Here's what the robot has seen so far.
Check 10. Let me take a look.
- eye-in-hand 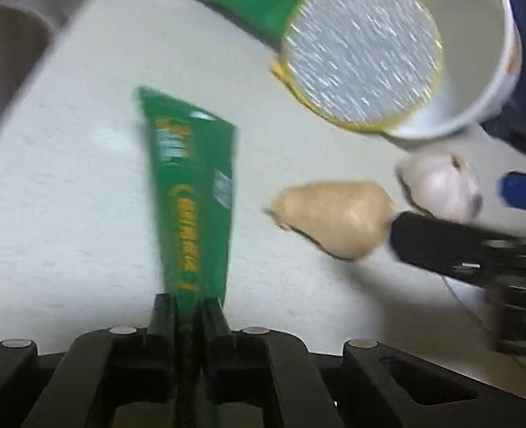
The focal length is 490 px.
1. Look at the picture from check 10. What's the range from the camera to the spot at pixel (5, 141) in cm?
23.1cm
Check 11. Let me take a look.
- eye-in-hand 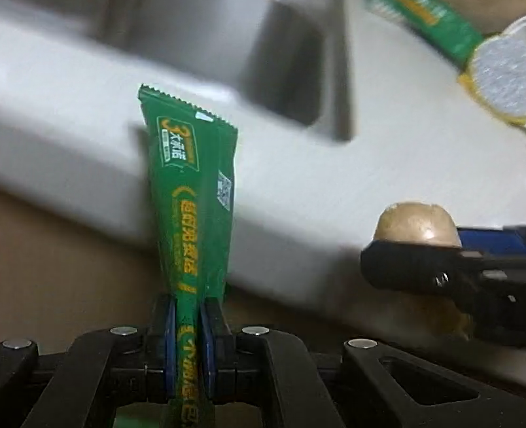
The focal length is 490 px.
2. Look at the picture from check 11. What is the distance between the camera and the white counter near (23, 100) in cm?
23.9cm
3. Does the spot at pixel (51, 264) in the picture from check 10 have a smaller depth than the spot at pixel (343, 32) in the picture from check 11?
yes
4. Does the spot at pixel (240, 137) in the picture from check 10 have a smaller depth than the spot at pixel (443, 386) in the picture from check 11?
no
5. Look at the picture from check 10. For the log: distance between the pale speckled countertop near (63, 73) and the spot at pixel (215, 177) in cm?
15.2cm
